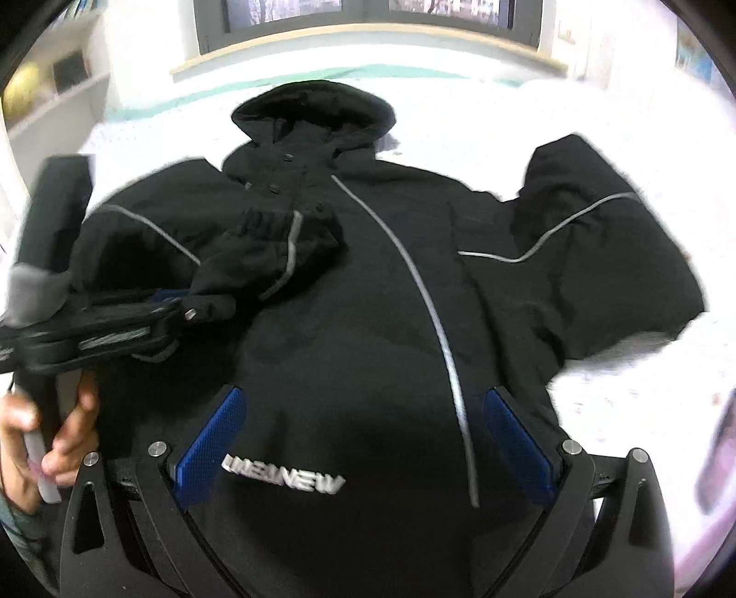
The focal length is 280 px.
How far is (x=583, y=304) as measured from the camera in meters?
0.145

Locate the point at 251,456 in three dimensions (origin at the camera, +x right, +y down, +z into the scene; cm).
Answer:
(-7.0, 8.9, 14.3)

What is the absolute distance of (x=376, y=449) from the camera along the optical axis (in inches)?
5.85

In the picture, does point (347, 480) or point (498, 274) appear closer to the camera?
point (347, 480)

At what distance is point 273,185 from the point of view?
302 millimetres

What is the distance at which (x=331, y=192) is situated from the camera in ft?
0.963

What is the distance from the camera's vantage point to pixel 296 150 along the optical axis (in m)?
0.340

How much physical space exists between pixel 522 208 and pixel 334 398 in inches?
9.27

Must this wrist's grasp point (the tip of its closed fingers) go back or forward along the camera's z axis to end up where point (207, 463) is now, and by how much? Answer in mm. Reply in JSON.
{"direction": "back", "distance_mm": 59}

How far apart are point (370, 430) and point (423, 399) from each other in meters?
0.038

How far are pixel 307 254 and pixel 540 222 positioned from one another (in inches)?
7.51

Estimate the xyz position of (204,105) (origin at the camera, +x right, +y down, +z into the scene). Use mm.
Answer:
(-555, -689, 655)

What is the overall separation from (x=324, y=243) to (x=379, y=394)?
12.3cm

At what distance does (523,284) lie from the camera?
191 mm

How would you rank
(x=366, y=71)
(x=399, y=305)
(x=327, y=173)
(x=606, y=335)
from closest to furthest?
(x=606, y=335), (x=399, y=305), (x=327, y=173), (x=366, y=71)

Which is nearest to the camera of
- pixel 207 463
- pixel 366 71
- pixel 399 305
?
pixel 207 463

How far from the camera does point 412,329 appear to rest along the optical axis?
0.635 ft

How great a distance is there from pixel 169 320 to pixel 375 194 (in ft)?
0.769

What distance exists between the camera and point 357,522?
0.121 meters

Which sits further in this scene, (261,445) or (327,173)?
(327,173)

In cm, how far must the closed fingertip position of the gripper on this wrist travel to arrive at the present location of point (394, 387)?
4.6

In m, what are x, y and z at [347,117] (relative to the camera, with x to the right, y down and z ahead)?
(-0.030, -0.294, 0.365)

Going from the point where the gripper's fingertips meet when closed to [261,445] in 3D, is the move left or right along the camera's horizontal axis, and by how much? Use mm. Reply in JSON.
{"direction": "left", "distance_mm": 65}

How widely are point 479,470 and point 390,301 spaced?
132mm

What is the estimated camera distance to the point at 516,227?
235 mm

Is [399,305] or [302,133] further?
[302,133]

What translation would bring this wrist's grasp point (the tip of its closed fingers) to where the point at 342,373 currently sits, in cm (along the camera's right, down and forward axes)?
(-1.7, 0.5, 4.8)
